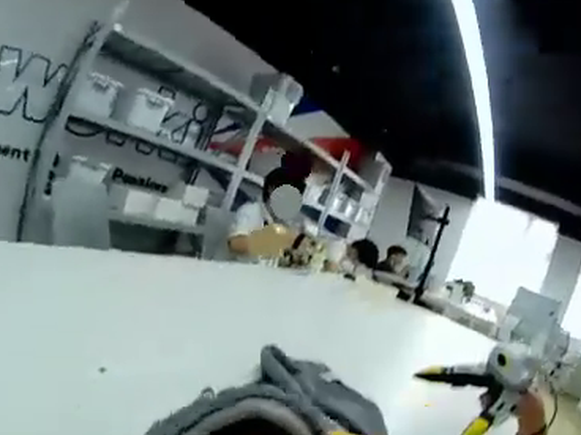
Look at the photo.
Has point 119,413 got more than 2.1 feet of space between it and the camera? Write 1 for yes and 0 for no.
0
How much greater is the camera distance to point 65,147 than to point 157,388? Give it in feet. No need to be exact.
about 5 feet
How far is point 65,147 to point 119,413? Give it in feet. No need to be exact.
about 8 feet
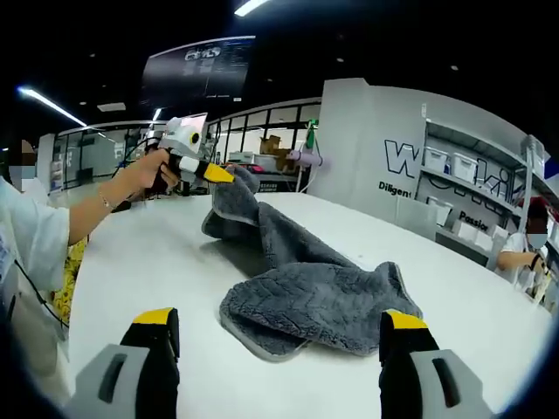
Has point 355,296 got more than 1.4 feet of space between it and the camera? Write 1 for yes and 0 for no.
0
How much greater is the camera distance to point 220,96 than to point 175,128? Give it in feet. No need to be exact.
about 1 foot
